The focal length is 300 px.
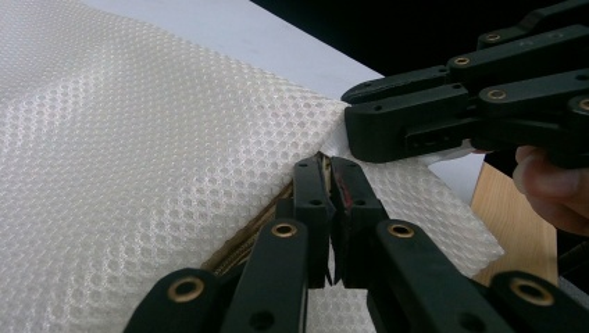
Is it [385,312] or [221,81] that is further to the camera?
[221,81]

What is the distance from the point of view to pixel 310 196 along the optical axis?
3.15 inches

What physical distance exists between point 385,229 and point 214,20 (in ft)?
0.99

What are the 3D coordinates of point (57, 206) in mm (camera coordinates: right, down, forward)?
(-102, 17, 128)

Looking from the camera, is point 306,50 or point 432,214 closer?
point 432,214

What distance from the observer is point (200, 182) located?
0.12m

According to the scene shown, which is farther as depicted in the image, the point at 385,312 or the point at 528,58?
the point at 528,58

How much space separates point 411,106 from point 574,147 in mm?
50

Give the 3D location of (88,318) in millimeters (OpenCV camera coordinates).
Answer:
(-67, 49, 97)

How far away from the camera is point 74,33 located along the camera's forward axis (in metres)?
0.20

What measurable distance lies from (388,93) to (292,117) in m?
0.05

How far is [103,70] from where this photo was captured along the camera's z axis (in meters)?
0.18

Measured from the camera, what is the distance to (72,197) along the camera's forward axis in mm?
131

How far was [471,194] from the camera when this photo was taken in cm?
22.9

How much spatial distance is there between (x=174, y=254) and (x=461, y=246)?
10.8 cm

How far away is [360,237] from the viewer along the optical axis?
74 mm

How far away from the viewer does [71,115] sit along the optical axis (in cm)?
16.3

